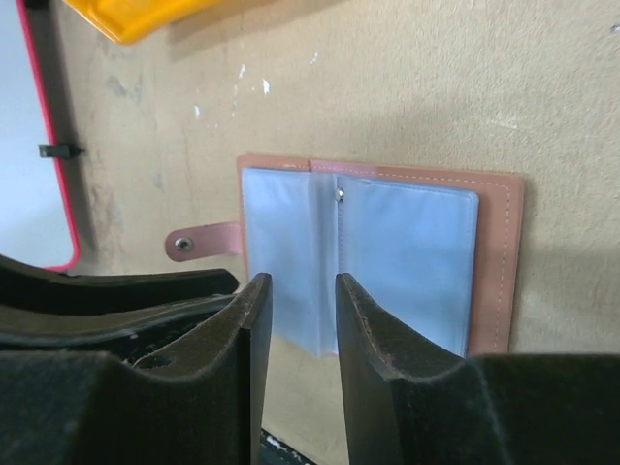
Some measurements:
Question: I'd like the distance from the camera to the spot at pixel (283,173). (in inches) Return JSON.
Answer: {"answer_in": 8.6}

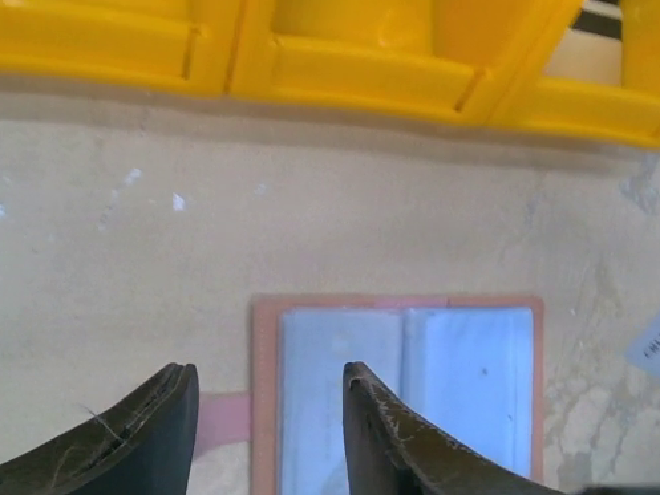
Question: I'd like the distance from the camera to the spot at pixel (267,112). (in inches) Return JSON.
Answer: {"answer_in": 10.3}

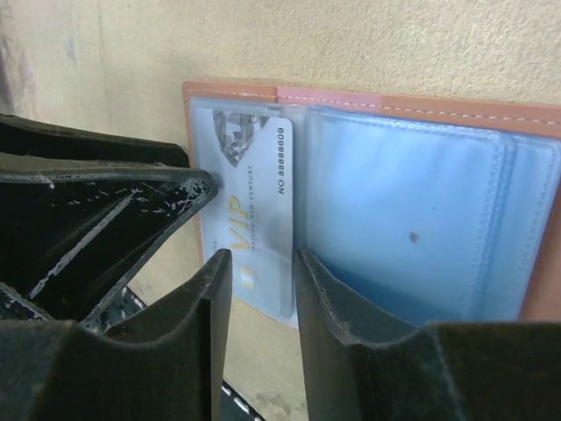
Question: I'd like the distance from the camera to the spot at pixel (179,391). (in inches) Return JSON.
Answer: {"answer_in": 2.4}

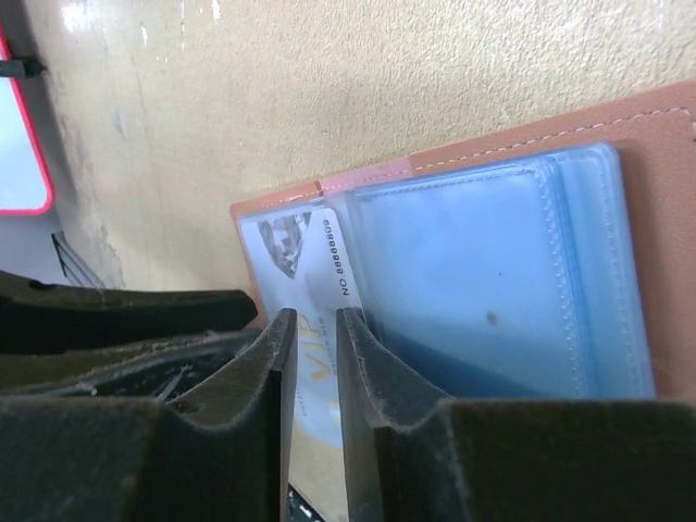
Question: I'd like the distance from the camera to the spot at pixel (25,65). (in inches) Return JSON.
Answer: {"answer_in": 14.4}

